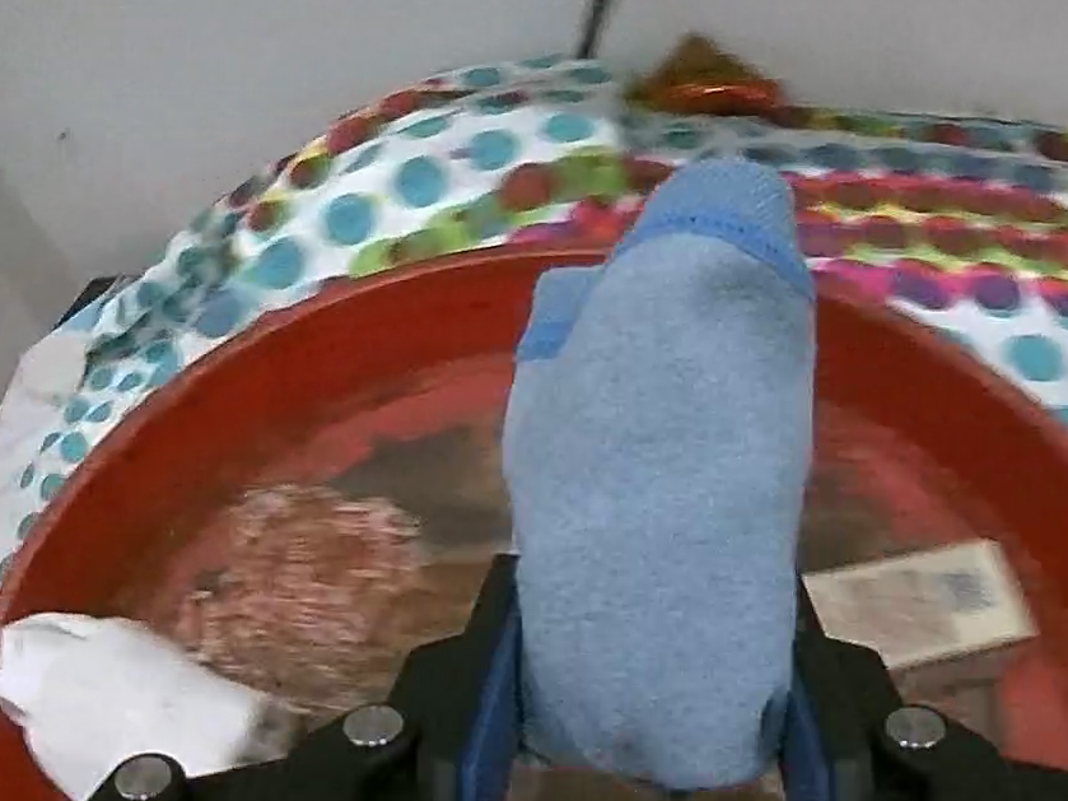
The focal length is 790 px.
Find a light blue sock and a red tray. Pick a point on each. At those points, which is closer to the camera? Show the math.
Light blue sock: at (657, 415), depth: about 10.0 cm
Red tray: at (933, 451), depth: about 23.1 cm
Comparison: 10.0 < 23.1
Answer: light blue sock
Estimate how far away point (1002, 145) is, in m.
0.367
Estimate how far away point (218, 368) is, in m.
0.227
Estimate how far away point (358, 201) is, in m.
0.320
